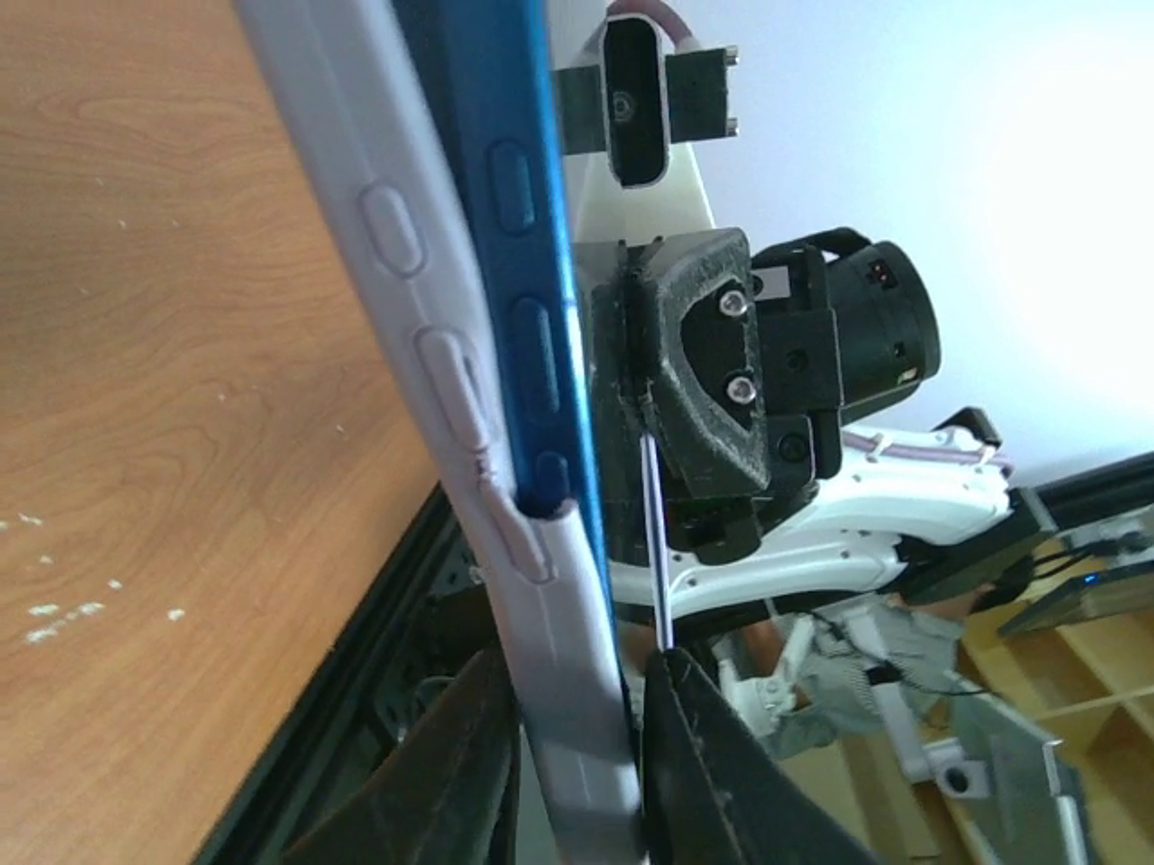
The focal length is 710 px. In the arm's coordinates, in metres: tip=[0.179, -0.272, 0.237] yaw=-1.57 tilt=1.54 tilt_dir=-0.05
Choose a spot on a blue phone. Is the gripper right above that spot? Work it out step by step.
Blue phone: pixel (478, 53)
Going straight down, the gripper lands at: (581, 692)
Error right in the picture ≈ -0.072 m
Error up in the picture ≈ -0.009 m (as if seen from straight overhead; perspective puts the point's pixel above the landing spot)
Picture right, in the arm's axes = (cos(yaw), sin(yaw)) = (cos(-1.57), sin(-1.57)) = (0.001, -1.000)
Picture up, in the arm's axes = (-sin(yaw), cos(yaw)) = (1.000, 0.001)
Move = error right * picture right + error up * picture up = -0.072 * (0.001, -1.000) + (-0.009) * (1.000, 0.001) = (-0.009, 0.072) m
New position = tip + move = (0.179, -0.272) + (-0.009, 0.072) = (0.170, -0.200) m
Distance to move = sqrt((-0.009)^2 + 0.072^2) = 0.073 m
Lined up (within 0.02 m)? 0.073 >= 0.02, so no
